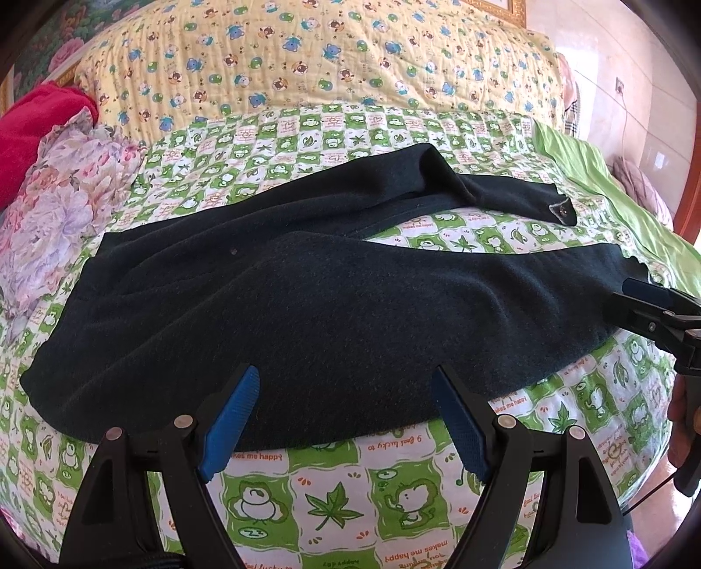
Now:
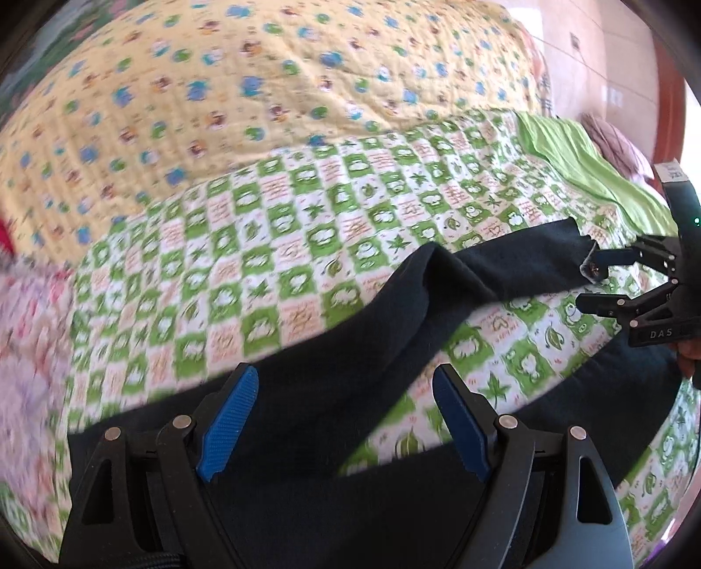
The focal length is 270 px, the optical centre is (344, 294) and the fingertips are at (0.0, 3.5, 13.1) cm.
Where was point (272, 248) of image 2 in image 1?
[321, 154]
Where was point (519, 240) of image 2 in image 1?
[503, 182]
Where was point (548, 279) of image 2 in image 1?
[520, 204]
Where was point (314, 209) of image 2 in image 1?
[357, 139]
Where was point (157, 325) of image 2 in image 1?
[220, 177]
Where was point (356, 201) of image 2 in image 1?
[389, 142]
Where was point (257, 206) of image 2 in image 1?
[316, 128]
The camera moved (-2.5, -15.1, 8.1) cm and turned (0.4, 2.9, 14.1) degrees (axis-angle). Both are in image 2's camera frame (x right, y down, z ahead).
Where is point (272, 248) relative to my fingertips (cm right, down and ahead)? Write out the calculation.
Same point in image 1: (321, 154)
Lens distortion: too large to triangulate
Depth ≈ 30.8 cm
Right of the camera ≈ -8.5 cm
Down from the camera ≈ -5.4 cm
Offset = (right, down, depth) - fingertips = (-8.5, -5.4, 30.8) - (0.0, 3.5, 13.1) = (-8.5, -8.9, 17.7) cm
Would the fingertips close on that exact spot? no
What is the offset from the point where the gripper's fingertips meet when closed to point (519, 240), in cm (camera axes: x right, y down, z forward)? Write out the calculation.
Same point in image 1: (503, 182)
Lens distortion: too large to triangulate
Depth ≈ 24.0 cm
Right of the camera ≈ 18.8 cm
Down from the camera ≈ -5.7 cm
Offset = (right, down, depth) - fingertips = (18.8, -5.7, 24.0) - (0.0, 3.5, 13.1) = (18.8, -9.2, 10.9) cm
Would the fingertips close on that exact spot? no
